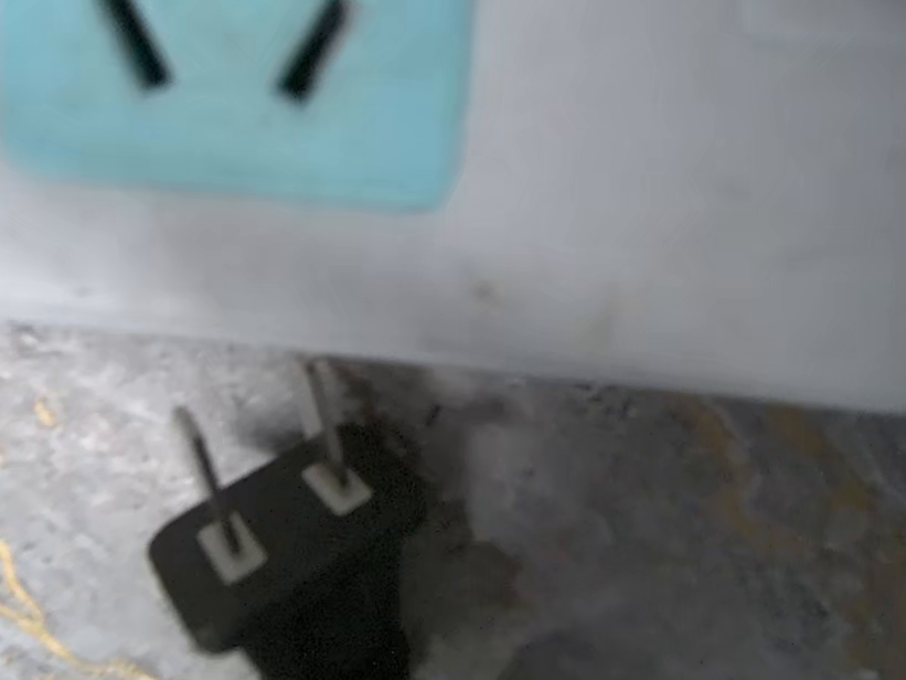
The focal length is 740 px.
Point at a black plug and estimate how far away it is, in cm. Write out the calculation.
Position in the image: (275, 565)
Edge pixels: (229, 649), (421, 481)
Span in pixels = √((421 - 229)² + (649 - 481)²) = 255 px
Real span ≈ 2.6 cm
Distance = focal length × real span / span in pixels = 740 × 2.6 / 255 = 7.5 cm
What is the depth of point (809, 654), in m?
0.10
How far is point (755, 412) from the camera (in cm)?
8.9
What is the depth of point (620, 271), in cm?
5.6
